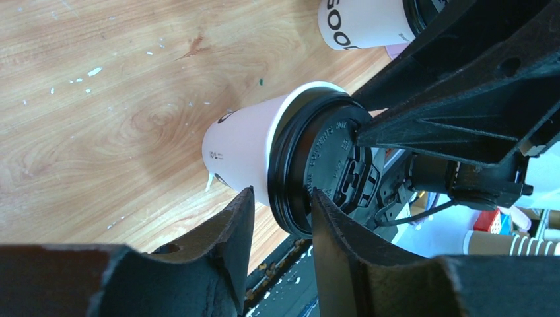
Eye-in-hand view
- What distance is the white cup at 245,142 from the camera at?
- The camera is 16.6cm from the white cup at 245,142.
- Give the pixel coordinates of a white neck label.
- I don't see a white neck label.
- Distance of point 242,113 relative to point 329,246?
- approx 12.9cm
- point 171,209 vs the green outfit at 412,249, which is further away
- I can't answer that: there isn't a green outfit in the photo.
